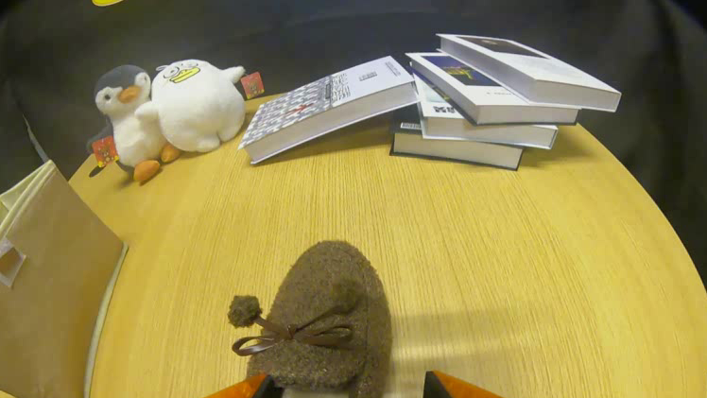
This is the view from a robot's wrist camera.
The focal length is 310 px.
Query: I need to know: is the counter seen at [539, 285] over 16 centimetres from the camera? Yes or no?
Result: yes
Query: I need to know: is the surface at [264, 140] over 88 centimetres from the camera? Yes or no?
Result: no
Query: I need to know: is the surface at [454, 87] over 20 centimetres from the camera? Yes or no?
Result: yes
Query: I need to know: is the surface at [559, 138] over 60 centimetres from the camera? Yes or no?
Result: no
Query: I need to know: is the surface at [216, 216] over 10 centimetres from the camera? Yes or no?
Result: yes
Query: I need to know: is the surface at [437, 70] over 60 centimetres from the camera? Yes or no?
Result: no
